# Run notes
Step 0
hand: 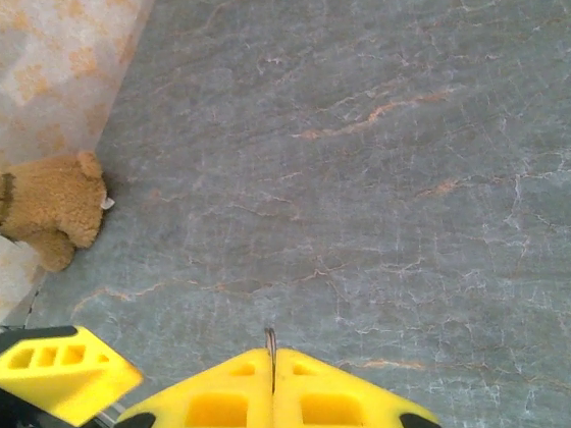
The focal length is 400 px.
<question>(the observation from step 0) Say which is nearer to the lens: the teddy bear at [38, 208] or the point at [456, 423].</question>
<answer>point at [456, 423]</answer>
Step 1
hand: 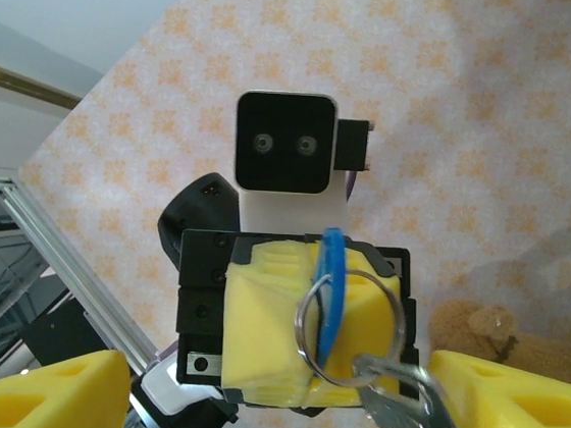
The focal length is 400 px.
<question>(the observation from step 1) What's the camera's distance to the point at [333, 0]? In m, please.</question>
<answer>0.702</answer>
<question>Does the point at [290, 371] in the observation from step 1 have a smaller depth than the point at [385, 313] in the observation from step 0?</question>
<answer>Yes.</answer>
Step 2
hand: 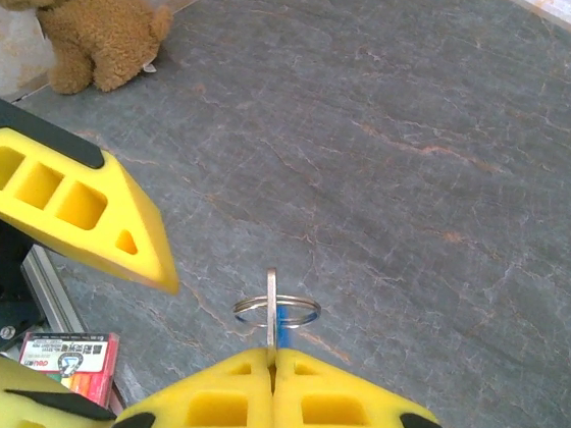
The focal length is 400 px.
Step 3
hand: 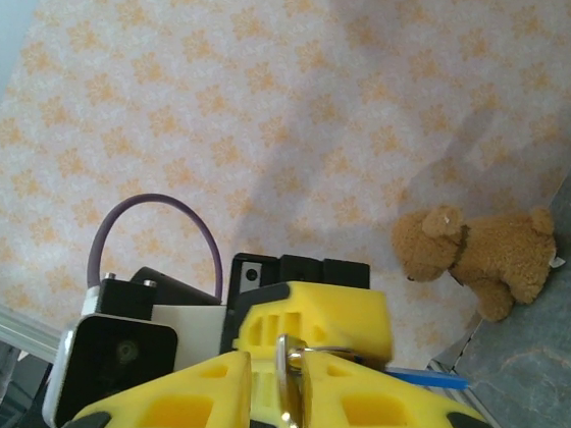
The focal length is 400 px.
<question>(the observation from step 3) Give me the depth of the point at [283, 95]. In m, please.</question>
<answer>0.701</answer>
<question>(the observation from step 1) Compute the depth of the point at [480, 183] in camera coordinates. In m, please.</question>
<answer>0.678</answer>
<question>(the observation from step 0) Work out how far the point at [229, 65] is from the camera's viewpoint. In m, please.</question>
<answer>0.560</answer>
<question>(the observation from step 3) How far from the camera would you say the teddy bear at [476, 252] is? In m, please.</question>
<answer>0.605</answer>
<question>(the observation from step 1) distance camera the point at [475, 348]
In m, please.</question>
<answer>0.569</answer>
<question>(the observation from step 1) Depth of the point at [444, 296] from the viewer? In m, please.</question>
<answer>0.692</answer>
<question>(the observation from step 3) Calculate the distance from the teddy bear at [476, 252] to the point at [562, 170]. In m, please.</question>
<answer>0.278</answer>
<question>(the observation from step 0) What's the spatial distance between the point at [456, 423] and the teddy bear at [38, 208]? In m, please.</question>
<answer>0.547</answer>
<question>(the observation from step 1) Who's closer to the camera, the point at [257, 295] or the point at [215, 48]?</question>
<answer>point at [257, 295]</answer>
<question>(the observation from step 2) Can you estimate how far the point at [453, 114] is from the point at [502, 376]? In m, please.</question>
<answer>0.303</answer>
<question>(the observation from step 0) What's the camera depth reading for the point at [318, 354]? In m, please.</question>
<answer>0.400</answer>
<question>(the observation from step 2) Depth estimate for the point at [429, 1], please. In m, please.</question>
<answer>0.595</answer>
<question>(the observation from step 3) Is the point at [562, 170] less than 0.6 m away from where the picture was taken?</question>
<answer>No.</answer>
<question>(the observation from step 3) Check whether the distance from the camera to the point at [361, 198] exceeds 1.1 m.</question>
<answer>No.</answer>
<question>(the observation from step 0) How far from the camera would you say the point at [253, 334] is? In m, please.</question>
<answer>0.438</answer>
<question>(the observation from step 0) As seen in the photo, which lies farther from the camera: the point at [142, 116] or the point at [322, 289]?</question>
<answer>point at [142, 116]</answer>
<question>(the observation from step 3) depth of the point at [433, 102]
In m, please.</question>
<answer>0.707</answer>
